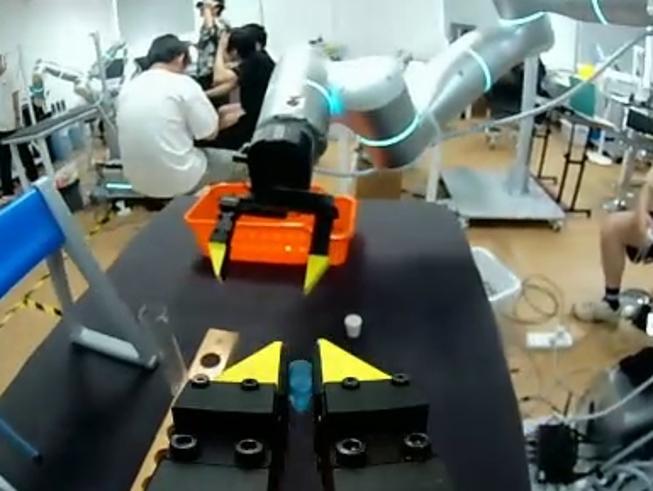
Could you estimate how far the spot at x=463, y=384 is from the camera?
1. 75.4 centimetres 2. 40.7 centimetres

2

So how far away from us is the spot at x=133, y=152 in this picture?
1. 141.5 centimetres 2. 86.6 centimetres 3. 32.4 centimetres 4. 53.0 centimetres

1

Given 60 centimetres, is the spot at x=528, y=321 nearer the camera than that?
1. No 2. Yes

1

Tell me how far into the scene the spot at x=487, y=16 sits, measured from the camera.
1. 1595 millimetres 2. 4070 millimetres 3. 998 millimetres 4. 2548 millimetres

2

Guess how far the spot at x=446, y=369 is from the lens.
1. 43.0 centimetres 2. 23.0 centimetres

1

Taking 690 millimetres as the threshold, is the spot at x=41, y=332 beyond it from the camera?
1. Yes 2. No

1

